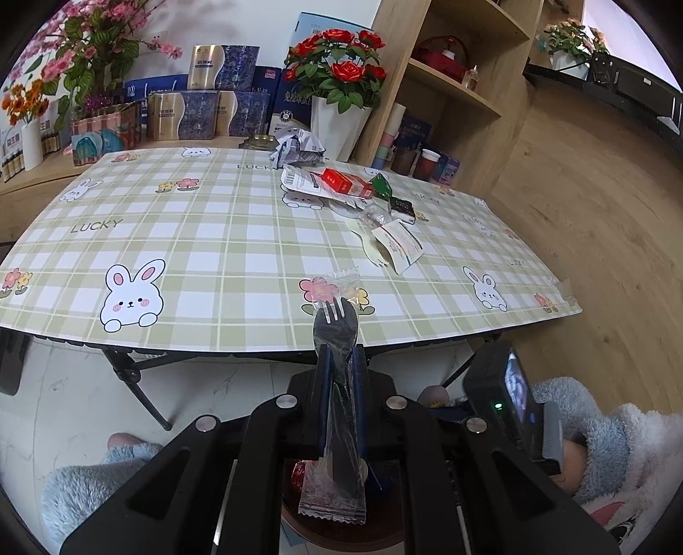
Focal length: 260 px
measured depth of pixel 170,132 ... 606 mm
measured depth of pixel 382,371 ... 794 mm
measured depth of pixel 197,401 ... 565 mm
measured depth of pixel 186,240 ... 275 mm
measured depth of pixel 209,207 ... 338 mm
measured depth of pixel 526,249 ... 633 mm
